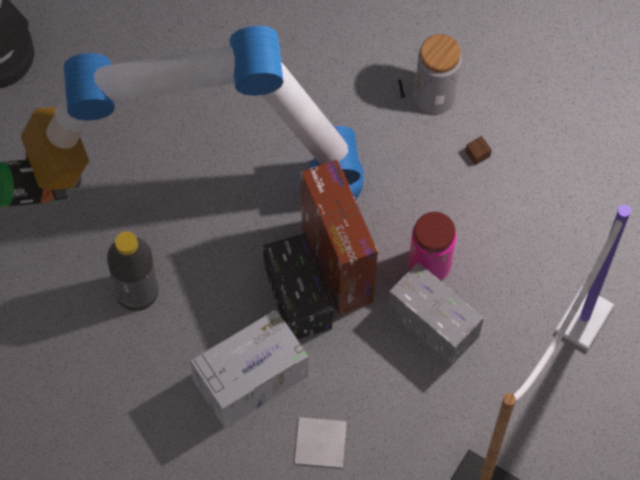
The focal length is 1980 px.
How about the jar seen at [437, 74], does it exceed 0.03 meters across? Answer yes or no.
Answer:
Yes.
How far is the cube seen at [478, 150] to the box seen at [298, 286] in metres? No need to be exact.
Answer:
Just about 0.4 meters.
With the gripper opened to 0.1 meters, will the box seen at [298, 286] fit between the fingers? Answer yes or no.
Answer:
Yes.
